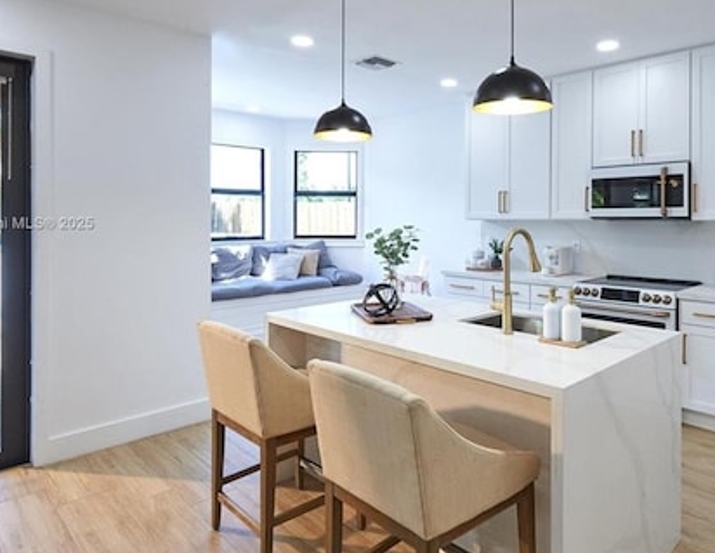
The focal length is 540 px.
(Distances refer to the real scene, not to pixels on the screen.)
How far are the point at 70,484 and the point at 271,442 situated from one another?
1504 millimetres

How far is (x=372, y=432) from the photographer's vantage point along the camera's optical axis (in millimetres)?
1578

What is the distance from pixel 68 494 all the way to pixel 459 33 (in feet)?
11.2

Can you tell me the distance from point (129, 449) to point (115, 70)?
228 cm

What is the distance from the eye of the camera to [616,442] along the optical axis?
1.79m

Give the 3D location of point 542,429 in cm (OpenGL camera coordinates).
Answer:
(65, -53, -188)

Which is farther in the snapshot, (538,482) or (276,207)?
(276,207)

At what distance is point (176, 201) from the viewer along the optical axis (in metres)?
3.69

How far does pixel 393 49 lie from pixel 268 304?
124 inches

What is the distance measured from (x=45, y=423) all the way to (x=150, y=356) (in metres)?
0.62

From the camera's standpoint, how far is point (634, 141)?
374 cm

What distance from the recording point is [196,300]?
3.85 m

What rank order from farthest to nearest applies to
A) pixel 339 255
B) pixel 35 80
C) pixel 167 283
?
pixel 339 255, pixel 167 283, pixel 35 80

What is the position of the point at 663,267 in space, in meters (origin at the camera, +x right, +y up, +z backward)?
(2.40, 0.07, -3.99)

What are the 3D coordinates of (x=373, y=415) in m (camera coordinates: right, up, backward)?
(0.05, -0.38, -1.55)

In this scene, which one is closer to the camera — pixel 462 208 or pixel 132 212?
pixel 132 212

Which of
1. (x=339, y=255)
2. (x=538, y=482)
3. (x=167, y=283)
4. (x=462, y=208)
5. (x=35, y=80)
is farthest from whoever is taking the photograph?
(x=339, y=255)

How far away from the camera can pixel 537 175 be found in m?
4.41

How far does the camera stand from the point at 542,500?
1953 mm

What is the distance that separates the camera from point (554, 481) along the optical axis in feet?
5.27

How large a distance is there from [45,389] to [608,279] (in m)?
3.81

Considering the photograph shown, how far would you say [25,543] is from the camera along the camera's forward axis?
2.59 m

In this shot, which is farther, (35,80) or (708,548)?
(35,80)
